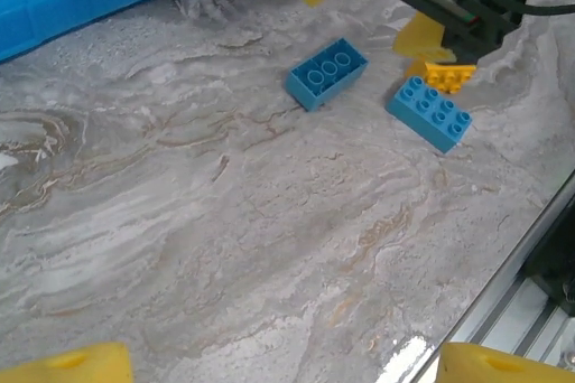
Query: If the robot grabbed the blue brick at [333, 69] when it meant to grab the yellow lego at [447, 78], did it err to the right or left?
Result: Left.
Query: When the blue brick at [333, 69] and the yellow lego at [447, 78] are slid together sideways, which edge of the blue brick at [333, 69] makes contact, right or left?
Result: Right.
